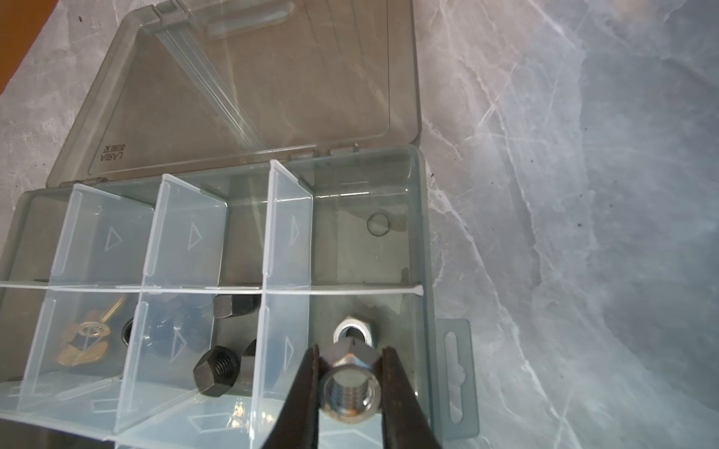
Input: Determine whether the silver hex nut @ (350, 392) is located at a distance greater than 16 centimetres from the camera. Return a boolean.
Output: false
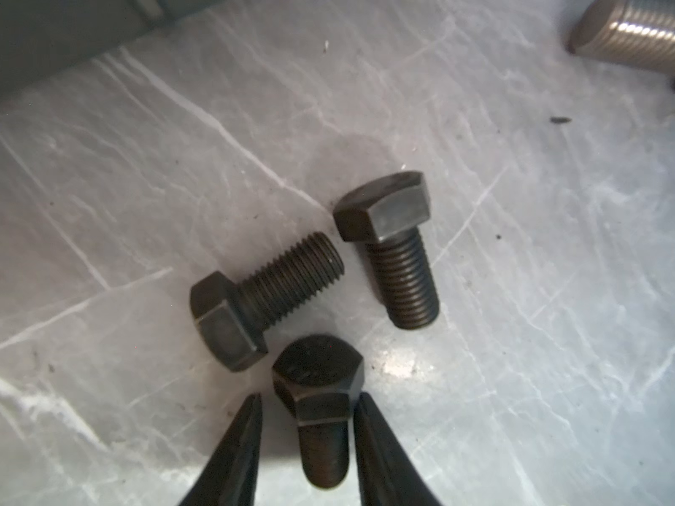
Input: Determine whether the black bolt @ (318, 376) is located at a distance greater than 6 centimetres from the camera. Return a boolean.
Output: true
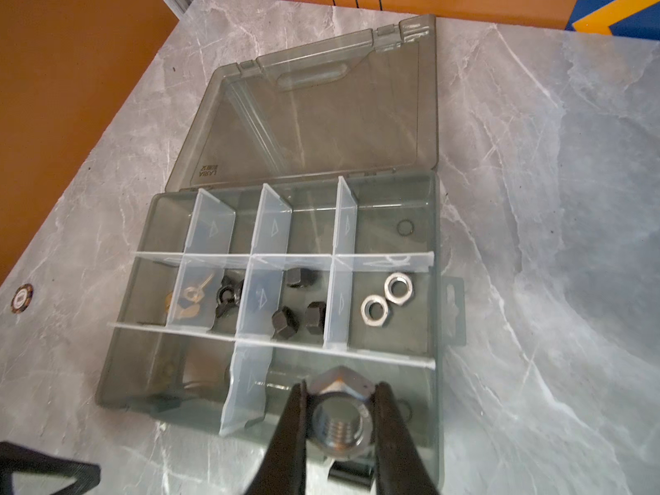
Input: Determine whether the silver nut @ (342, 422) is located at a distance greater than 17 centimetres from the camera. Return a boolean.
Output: false
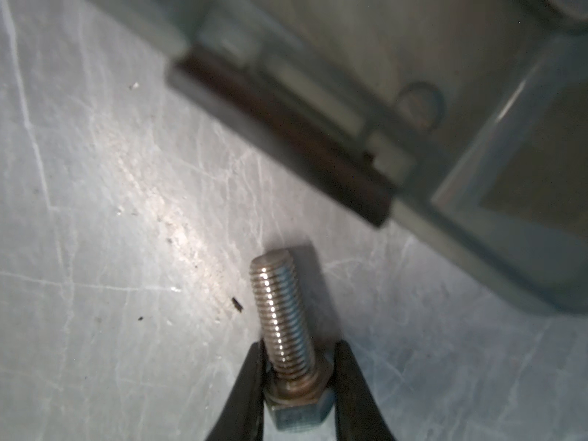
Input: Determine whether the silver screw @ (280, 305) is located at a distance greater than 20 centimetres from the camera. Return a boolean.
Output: false
